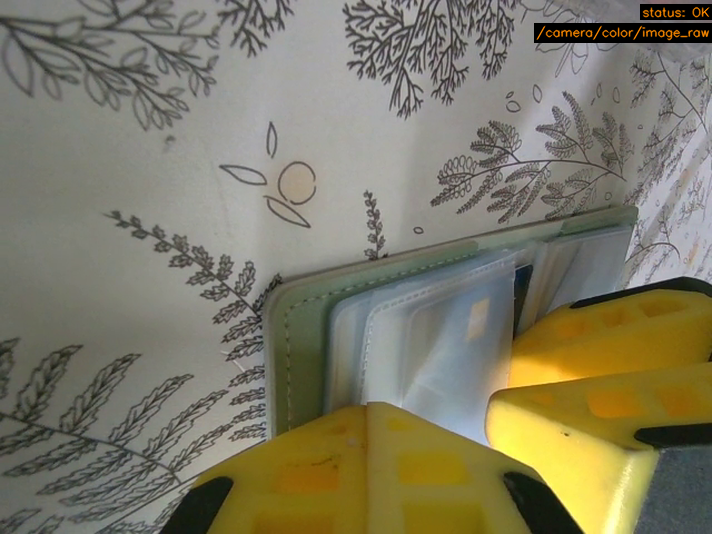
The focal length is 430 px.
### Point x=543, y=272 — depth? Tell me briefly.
Around 0.132 meters.

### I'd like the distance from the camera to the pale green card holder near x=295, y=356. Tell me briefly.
0.081 meters.

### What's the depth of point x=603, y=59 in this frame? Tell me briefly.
Maybe 0.124 meters.

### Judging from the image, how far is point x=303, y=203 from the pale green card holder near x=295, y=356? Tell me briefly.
About 0.028 meters apart.

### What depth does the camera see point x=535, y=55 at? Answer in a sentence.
It's roughly 0.103 meters from the lens.

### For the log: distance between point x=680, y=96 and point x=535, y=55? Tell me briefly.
Just about 0.114 meters.

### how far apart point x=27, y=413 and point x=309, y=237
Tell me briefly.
Roughly 0.048 meters in a straight line.

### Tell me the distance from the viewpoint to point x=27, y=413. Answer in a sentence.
That's 0.057 meters.

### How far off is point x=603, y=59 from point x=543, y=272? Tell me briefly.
approx 0.064 meters

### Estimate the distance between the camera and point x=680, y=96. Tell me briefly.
Close to 0.173 meters.

